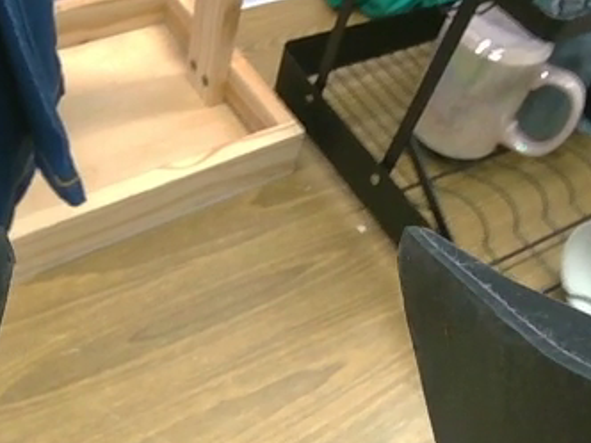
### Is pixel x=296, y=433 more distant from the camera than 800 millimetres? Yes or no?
No.

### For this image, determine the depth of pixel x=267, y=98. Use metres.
0.586 metres.

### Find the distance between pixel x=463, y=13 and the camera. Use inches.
16.7 inches.

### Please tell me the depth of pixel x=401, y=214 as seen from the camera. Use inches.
21.2 inches.

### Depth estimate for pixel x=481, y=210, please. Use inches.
24.0 inches.

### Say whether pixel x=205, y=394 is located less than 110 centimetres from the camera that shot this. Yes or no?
Yes.

